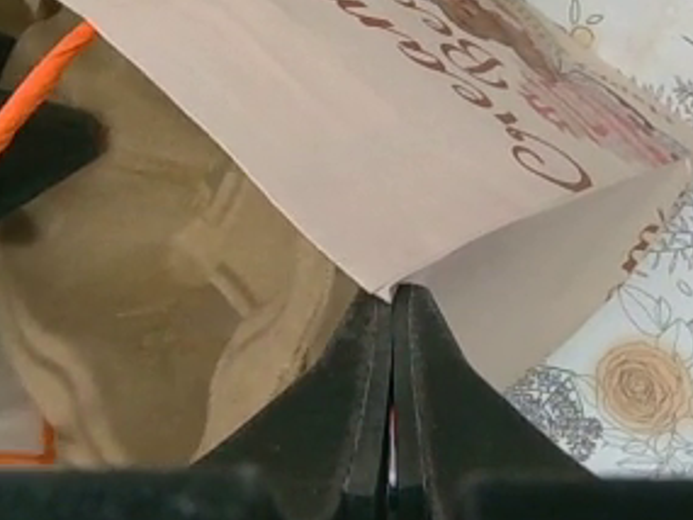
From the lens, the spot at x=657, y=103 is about 36.7 cm away.
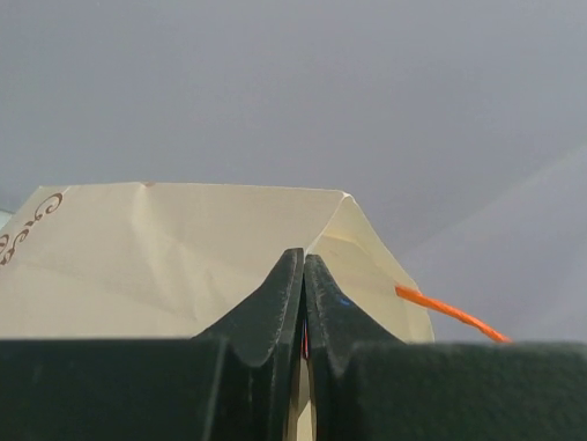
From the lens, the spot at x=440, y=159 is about 78.5 cm away.
